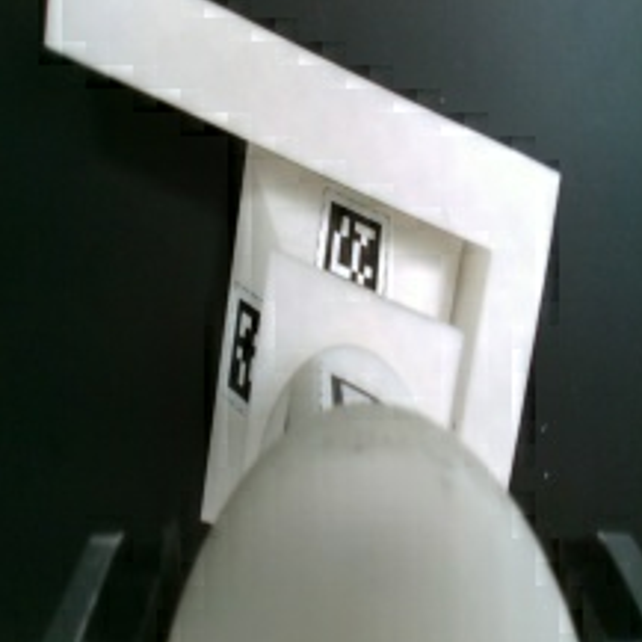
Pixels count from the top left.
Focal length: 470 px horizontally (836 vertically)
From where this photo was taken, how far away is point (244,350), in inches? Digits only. 7.0
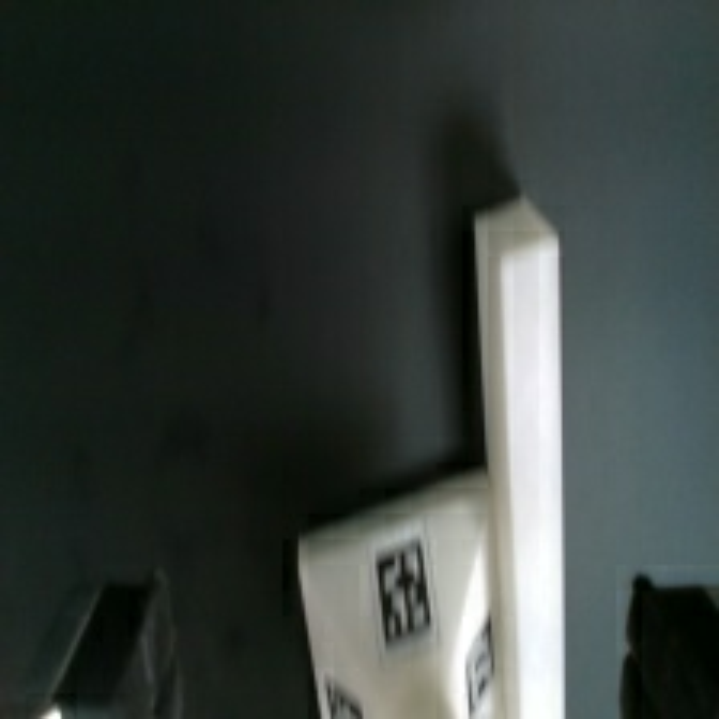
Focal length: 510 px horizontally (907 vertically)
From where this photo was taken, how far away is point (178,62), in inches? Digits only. 7.0
